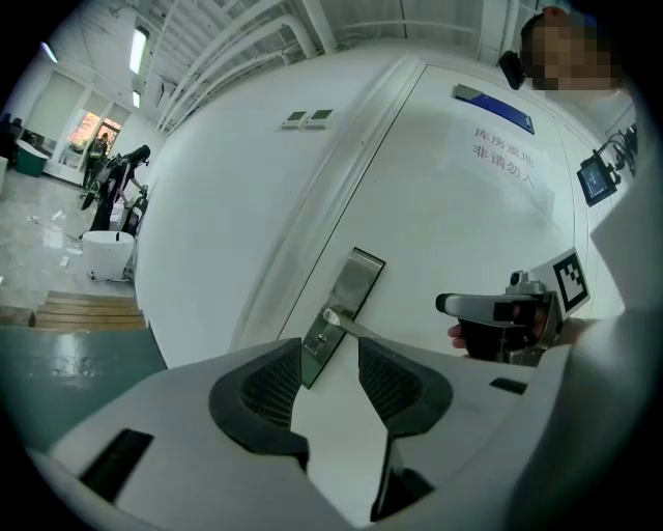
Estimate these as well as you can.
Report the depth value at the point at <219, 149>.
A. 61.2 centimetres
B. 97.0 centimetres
A
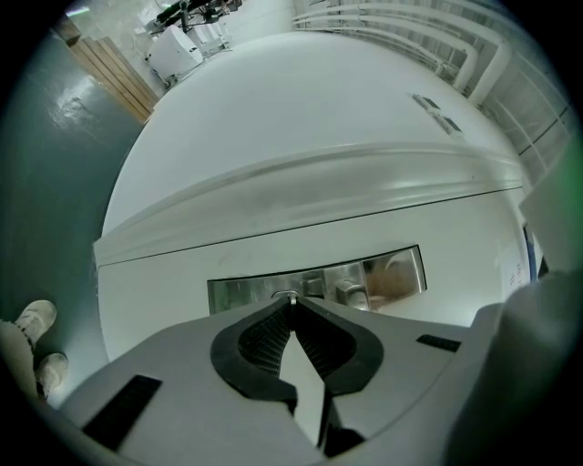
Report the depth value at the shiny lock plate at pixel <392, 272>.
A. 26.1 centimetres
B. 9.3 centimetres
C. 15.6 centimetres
C
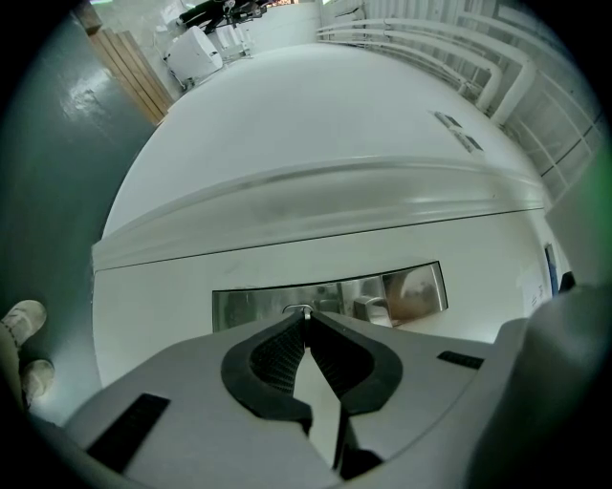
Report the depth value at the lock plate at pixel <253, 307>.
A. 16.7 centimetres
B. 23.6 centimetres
A
